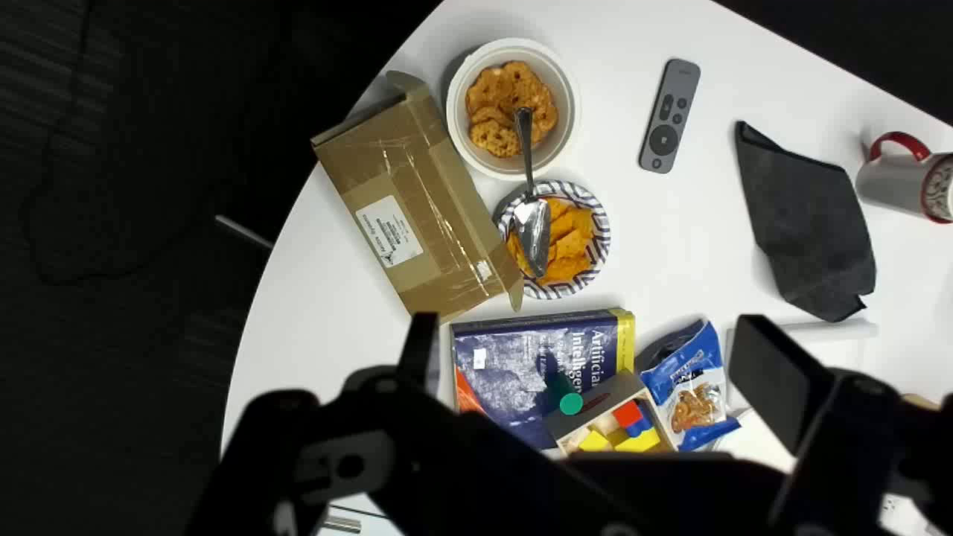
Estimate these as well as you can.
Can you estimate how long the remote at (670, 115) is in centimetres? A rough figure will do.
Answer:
14
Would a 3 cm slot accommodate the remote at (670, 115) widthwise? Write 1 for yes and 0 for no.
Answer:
0
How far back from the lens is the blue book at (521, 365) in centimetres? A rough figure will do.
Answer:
71
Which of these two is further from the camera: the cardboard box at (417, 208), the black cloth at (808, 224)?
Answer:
black cloth
